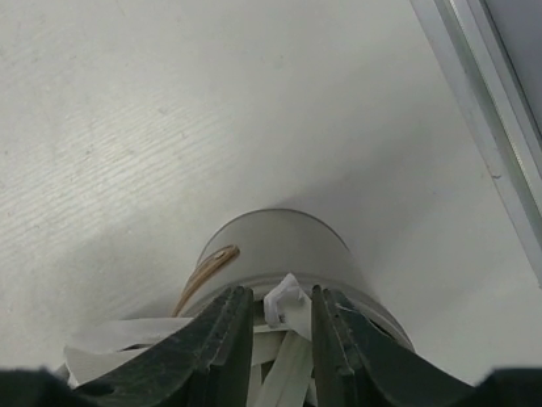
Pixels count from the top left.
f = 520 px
Question: the depth at the spot at column 408, row 365?
1. 17 cm
2. 4 cm
3. 8 cm
Answer: 3

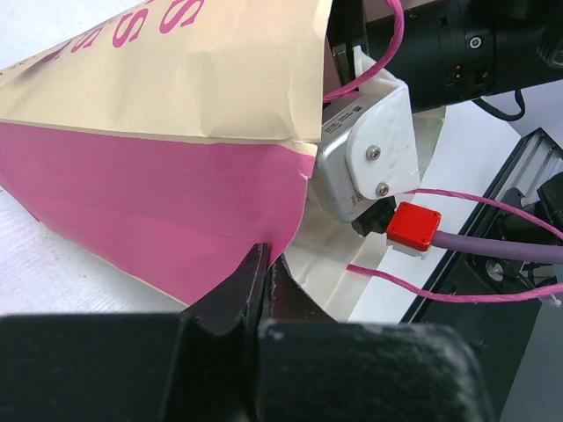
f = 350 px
Question: the depth at the spot at column 520, row 251?
1. 15 cm
2. 29 cm
3. 58 cm
Answer: 1

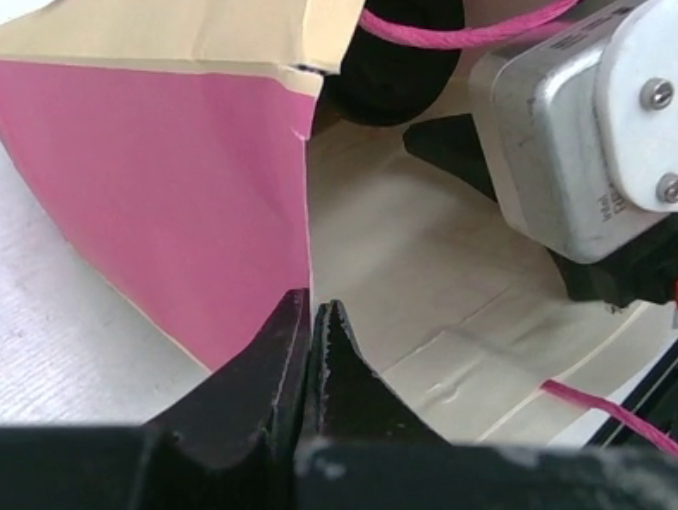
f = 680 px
Question: the depth at the spot at column 229, row 340?
1. 16 cm
2. 8 cm
Answer: 1

